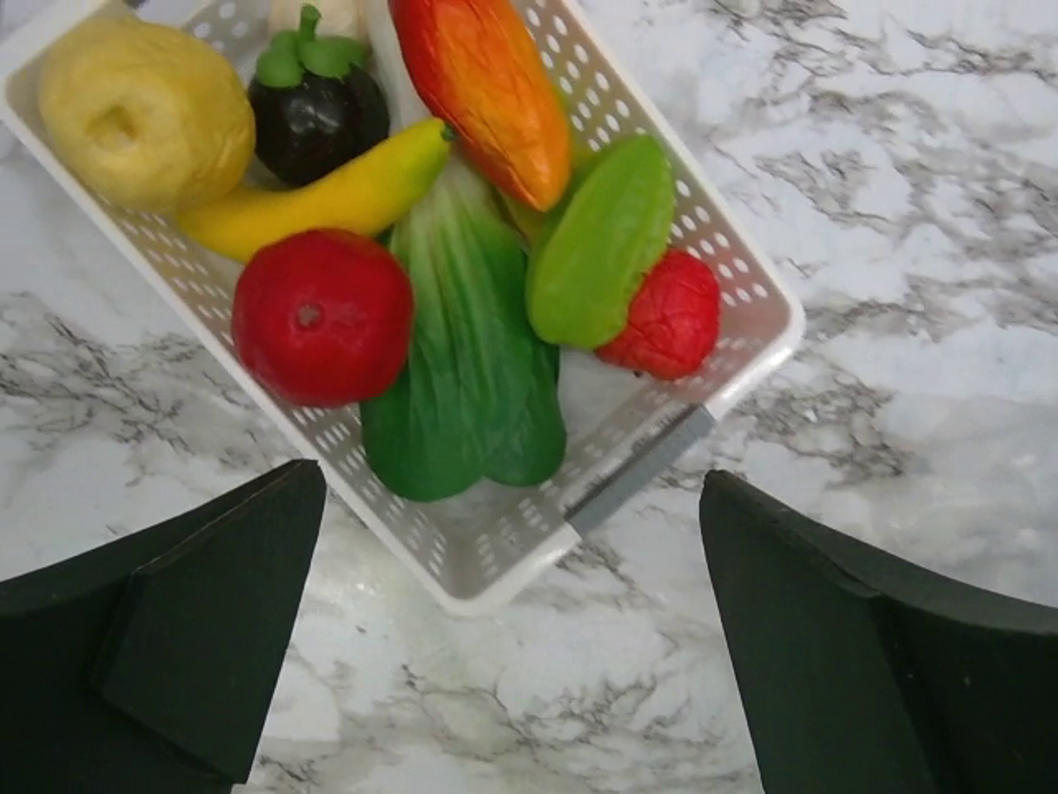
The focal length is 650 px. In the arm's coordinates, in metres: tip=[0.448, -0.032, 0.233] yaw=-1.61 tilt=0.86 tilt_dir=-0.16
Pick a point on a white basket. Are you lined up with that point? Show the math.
White basket: at (475, 546)
Where the gripper would land, going straight down: (473, 440)
Gap right in the image ≈ 0.002 m
Gap up in the image ≈ -0.058 m
Image right, in the arm's axes = (cos(yaw), sin(yaw)) = (cos(-1.61), sin(-1.61)) = (-0.039, -0.999)
Image up, in the arm's axes = (-sin(yaw), cos(yaw)) = (0.999, -0.039)
Move = gap right × image right + gap up × image up = 0.002 × (-0.039, -0.999) + (-0.058) × (0.999, -0.039) = (-0.058, 0.000) m
Target = tip + move = (0.448, -0.032) + (-0.058, 0.000) = (0.390, -0.032) m
Length of the move = √((-0.058)² + 0.000²) = 0.058 m
Lined up (within 0.02 m)? 0.058 ≥ 0.02, so no
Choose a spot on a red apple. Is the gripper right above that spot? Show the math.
Red apple: at (324, 305)
Where the gripper would land, going straight down: (473, 440)
Gap right in the image ≈ -0.056 m
Gap up in the image ≈ 0.054 m
Image right, in the arm's axes = (cos(yaw), sin(yaw)) = (cos(-1.61), sin(-1.61)) = (-0.039, -0.999)
Image up, in the arm's axes = (-sin(yaw), cos(yaw)) = (0.999, -0.039)
Move = gap right × image right + gap up × image up = -0.056 × (-0.039, -0.999) + 0.054 × (0.999, -0.039) = (0.056, 0.054) m
Target = tip + move = (0.448, -0.032) + (0.056, 0.054) = (0.504, 0.022) m
Length of the move = √(0.056² + 0.054²) = 0.078 m
Lined up (within 0.02 m)? 0.078 ≥ 0.02, so no
